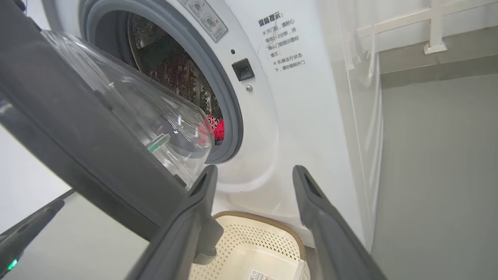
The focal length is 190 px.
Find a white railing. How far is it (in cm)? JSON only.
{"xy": [434, 23], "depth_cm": 76.6}
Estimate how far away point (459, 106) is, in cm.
64.0
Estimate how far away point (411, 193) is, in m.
0.504
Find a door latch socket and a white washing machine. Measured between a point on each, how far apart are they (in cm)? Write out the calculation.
Door latch socket: pixel (242, 69), depth ≈ 22.9 cm
White washing machine: pixel (295, 116), depth ≈ 21.8 cm
Offset across the image ≈ 8.5 cm
Depth offset = 22.9 − 21.8 = 1.1 cm
Total distance = √(offset across the image² + depth offset²) = √(8.5² + 1.1²) = 8.6 cm
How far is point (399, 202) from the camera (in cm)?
50.2
